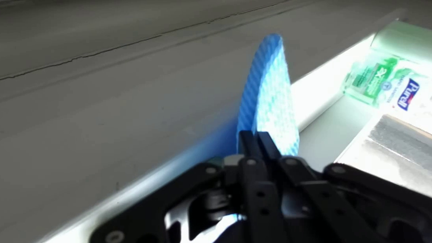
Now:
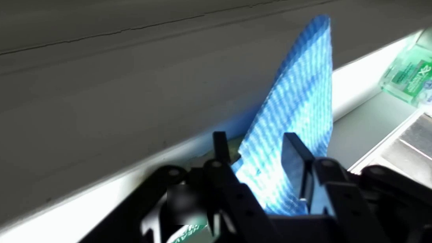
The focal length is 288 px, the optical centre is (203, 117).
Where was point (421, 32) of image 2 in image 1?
[373, 36]
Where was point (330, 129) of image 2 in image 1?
[297, 141]
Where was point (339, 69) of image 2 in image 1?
[298, 81]
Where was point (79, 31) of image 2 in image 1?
[24, 64]
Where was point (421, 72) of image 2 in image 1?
[377, 75]
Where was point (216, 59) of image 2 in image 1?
[175, 81]
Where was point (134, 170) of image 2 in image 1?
[84, 219]
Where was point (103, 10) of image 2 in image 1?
[50, 39]
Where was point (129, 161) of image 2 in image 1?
[76, 210]
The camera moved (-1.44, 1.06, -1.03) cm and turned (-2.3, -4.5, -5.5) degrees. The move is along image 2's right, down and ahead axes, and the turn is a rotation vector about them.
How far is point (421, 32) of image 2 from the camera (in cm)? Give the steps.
Match in image 1: (373, 36)
Lens distortion: small
With the camera's turn undone = (373, 36) rotated by (2.3, 4.5, 5.5) degrees = (415, 38)
Disparity in x = 415 − 421 = -6 px, too small to triangulate
Depth by eye ≈ 40.0 cm
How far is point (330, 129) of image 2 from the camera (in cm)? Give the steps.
Match in image 1: (297, 141)
Lens distortion: small
With the camera's turn undone = (297, 141) rotated by (2.3, 4.5, 5.5) degrees = (320, 140)
Disparity in y = 140 − 129 = 11 px
Pixels from centre = 140 − 117 = 23 px
Depth = (focal length × move down − pixels from centre × move ahead) ÷ disparity = (288 × 1.06 − 23 × (-1.03)) ÷ 11 = (305.28 − (-23.69)) ÷ 11 = 328.97 ÷ 11 = 29.9 cm
